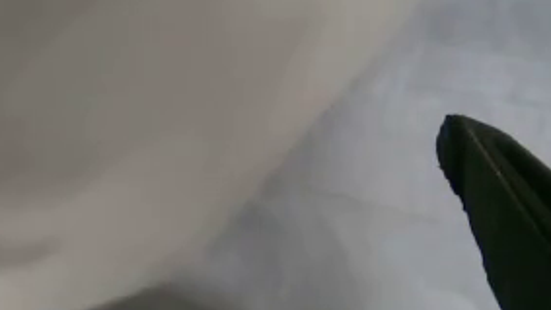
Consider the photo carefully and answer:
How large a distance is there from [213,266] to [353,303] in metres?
0.158

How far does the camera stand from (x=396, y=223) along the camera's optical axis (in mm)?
733

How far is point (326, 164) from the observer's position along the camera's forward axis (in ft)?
2.447

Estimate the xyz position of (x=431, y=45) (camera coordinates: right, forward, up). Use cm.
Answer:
(17.2, 76.5, 12.4)

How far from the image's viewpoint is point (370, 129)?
2.461ft

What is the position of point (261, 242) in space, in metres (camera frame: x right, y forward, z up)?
(-0.018, 0.736, -0.099)

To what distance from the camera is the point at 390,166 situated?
0.742 m

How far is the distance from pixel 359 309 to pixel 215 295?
15.8 centimetres

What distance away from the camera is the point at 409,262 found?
726 mm

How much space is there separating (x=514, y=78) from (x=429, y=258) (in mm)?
220

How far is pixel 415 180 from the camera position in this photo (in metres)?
0.739

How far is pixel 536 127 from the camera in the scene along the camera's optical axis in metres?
0.752

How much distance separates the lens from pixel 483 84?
75.8 cm

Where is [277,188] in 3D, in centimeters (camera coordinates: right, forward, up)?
(0.0, 74.6, -3.8)

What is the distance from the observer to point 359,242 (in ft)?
2.397
